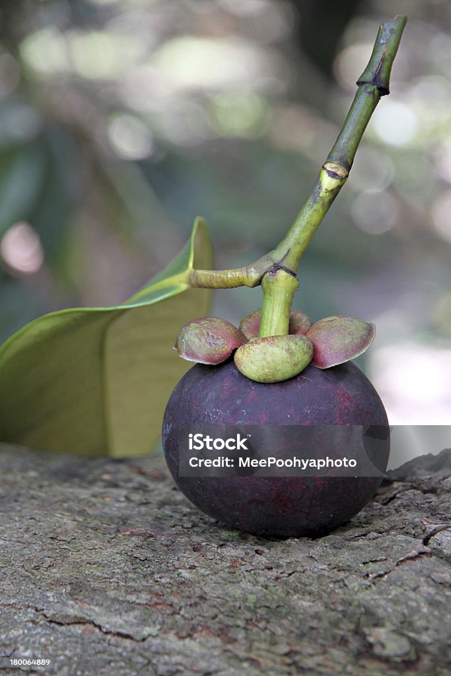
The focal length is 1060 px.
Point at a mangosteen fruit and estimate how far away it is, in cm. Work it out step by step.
Location: (274, 420)
Edges: (164, 432), (387, 458)
Size in pixels = sqrt((387 - 164)^2 + (458 - 432)^2) = 225 px
Physical size ≈ 6.0 cm
Depth = focal length * physical size / size in pixels = 1060 * 6.0 / 225 = 28.3 cm
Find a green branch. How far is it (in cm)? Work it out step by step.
Location: (318, 195)
Edges: (261, 325), (405, 19)
Size in pixels = sqrt((405 - 261)^2 + (325 - 19)^2) = 338 px
Physical size ≈ 9.5 cm
Depth = focal length * physical size / size in pixels = 1060 * 9.5 / 338 = 29.8 cm
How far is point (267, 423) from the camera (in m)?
0.279
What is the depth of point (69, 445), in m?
0.372
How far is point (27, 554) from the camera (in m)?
0.292
